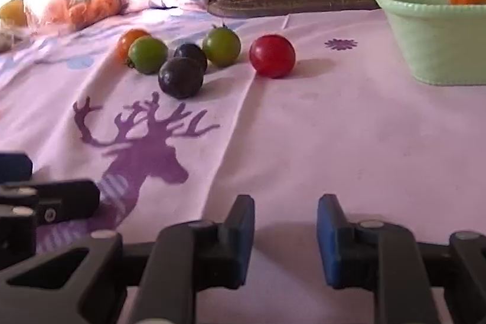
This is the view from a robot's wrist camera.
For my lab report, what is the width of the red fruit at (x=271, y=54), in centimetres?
3.1cm
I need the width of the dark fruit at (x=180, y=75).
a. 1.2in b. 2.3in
a.
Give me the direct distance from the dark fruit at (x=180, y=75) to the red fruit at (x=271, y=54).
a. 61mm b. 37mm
a.
